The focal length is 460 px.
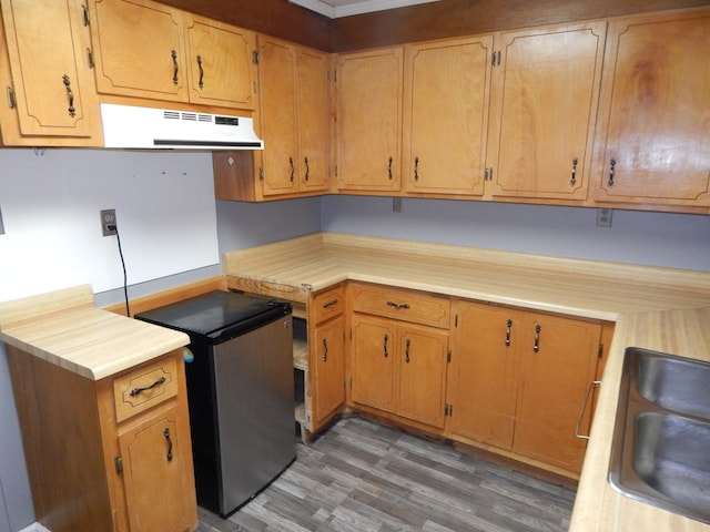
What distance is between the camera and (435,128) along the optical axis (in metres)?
2.58

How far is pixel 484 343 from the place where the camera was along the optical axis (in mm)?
2369

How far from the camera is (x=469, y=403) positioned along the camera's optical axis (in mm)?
2482

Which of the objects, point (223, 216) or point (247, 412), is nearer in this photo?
point (247, 412)

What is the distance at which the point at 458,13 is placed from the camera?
243 centimetres

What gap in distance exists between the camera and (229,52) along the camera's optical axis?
2.15 m

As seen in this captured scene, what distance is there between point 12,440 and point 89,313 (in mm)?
588

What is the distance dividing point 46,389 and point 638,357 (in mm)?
2123

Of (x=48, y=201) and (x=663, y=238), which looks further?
(x=663, y=238)

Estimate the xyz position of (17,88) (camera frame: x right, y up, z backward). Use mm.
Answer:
(-1074, 566, -1470)

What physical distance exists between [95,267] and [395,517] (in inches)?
69.7

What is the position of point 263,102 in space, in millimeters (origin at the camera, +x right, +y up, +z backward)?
(-470, 840, -2373)

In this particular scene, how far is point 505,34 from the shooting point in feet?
7.58

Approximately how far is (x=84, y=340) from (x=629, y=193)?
7.87ft

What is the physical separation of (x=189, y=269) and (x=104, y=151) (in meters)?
0.72

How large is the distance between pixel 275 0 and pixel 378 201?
4.47 ft

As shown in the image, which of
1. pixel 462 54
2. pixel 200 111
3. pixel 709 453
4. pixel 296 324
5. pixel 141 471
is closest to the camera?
pixel 709 453

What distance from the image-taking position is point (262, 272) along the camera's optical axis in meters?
2.65

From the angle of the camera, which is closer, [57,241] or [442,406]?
[57,241]

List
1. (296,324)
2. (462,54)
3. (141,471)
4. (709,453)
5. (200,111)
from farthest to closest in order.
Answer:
1. (296,324)
2. (462,54)
3. (200,111)
4. (141,471)
5. (709,453)

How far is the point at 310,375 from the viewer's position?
2.52 metres

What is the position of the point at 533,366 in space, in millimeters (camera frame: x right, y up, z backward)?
(871, -491, -2260)

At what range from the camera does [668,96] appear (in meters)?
2.01
